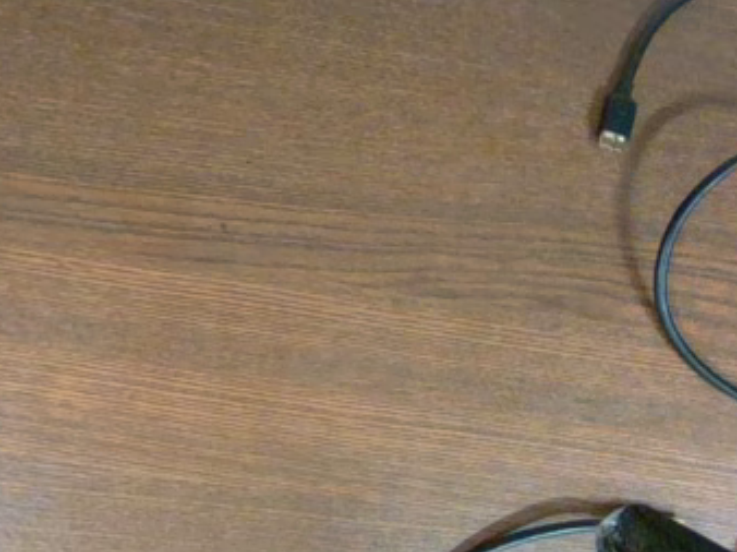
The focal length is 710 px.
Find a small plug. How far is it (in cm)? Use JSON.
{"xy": [618, 112], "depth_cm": 34.8}
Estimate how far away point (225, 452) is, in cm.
33.2
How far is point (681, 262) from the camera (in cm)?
35.1
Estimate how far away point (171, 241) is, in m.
0.337
